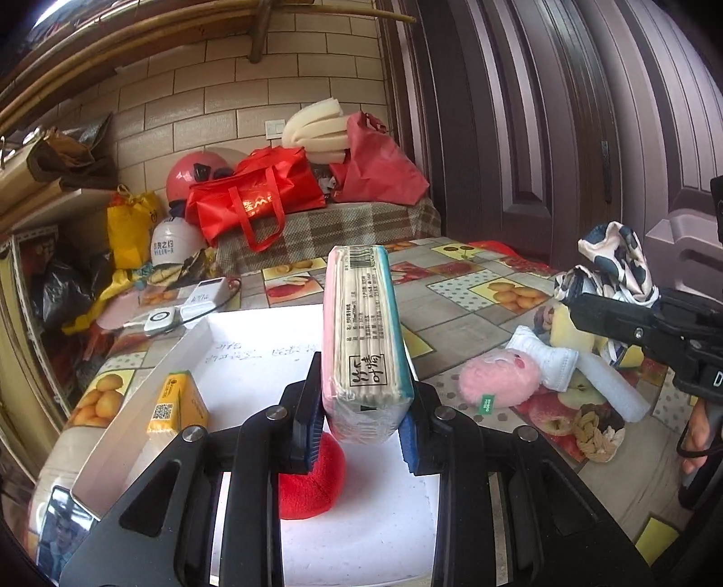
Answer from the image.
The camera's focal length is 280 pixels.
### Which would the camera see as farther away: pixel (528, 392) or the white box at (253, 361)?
the white box at (253, 361)

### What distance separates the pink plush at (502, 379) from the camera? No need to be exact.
Depth: 19 centimetres.

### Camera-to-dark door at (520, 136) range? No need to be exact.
It's roughly 69 centimetres from the lens.

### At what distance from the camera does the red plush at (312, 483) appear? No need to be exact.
It's 12 centimetres away.

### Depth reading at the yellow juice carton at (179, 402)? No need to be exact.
The camera is 16 centimetres from the yellow juice carton at (179, 402).

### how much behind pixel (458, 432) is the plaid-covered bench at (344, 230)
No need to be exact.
Around 77 centimetres deeper.

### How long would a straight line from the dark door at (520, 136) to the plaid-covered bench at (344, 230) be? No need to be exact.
Around 68 centimetres.

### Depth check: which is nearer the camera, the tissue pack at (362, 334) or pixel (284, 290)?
the tissue pack at (362, 334)

